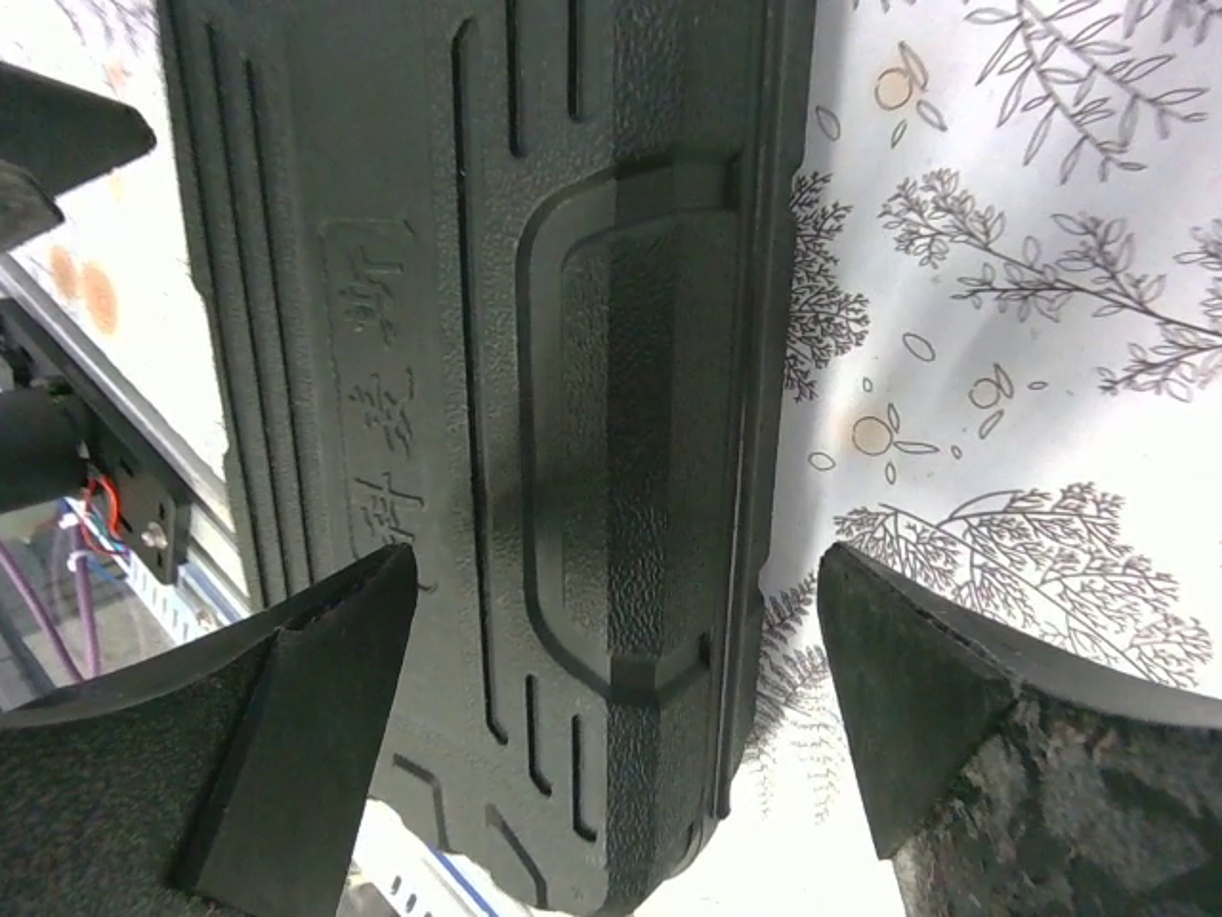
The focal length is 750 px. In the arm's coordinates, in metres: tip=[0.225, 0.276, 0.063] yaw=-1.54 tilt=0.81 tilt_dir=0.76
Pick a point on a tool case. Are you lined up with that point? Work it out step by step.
Tool case: pixel (489, 230)
Going straight down, the gripper lands at: (614, 560)
Gap right in the image ~ -0.017 m
Gap up in the image ~ 0.064 m
Image right, in the arm's axes = (cos(yaw), sin(yaw)) = (cos(-1.54), sin(-1.54)) = (0.031, -1.000)
Image up, in the arm's axes = (-sin(yaw), cos(yaw)) = (1.000, 0.031)
Move = gap right * image right + gap up * image up = -0.017 * (0.031, -1.000) + 0.064 * (1.000, 0.031) = (0.063, 0.019) m
Target = tip + move = (0.225, 0.276) + (0.063, 0.019) = (0.288, 0.295) m
Distance to move = sqrt(0.063**2 + 0.019**2) = 0.066 m
Lined up (within 0.02 m)? 0.066 >= 0.02, so no
